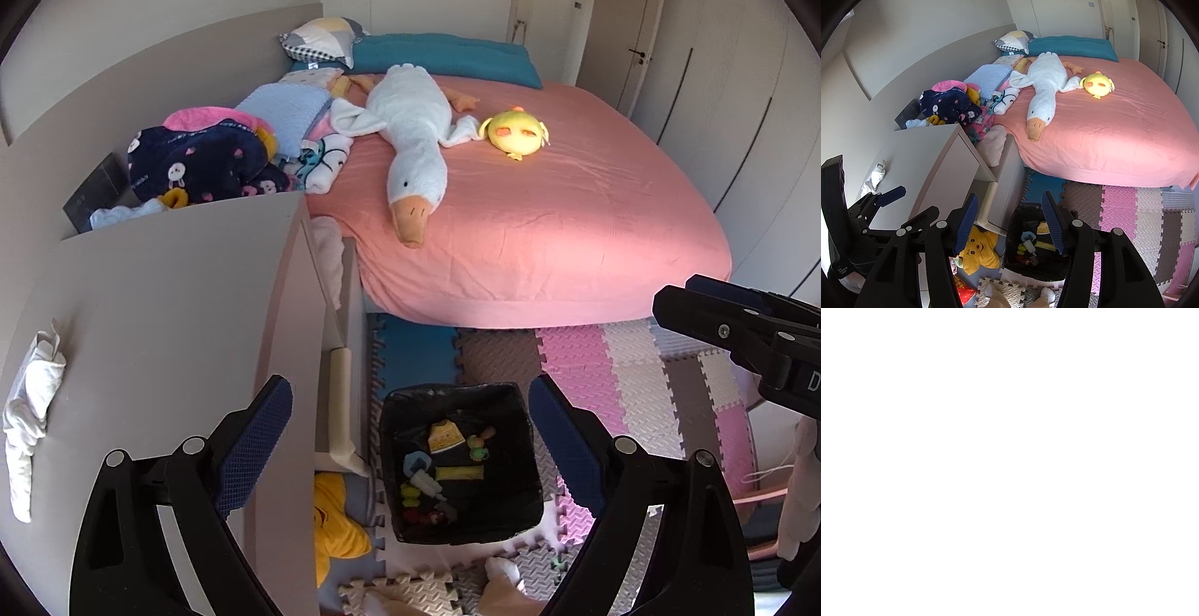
Looking through the camera, the yellow star plush at x=979, y=254 is about 73.4 cm away.
Seen from the camera, of pixel x=1055, y=177 and pixel x=1042, y=97 the further one is pixel x=1055, y=177.
A straight line from pixel x=1042, y=97 to the yellow star plush at x=979, y=254 would be 94.4 cm long.
Pixel x=1012, y=172 has a depth from the camera of 77.8 cm.
The camera's distance to pixel x=1026, y=226 comes out to 81.9 cm.
